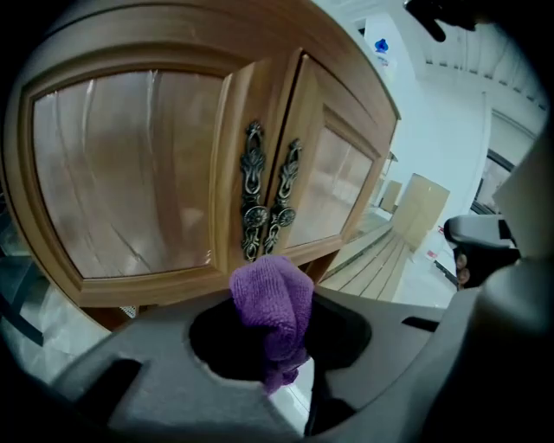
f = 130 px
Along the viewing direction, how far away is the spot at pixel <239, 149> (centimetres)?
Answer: 9.2 centimetres
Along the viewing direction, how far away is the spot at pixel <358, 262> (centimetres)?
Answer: 76.9 centimetres
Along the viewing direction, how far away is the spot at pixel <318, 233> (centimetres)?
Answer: 23.8 centimetres
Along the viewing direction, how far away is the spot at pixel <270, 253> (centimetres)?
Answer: 17.7 centimetres
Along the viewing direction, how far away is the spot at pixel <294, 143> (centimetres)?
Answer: 11.0 centimetres
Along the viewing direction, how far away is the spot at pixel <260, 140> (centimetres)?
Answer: 9.3 centimetres
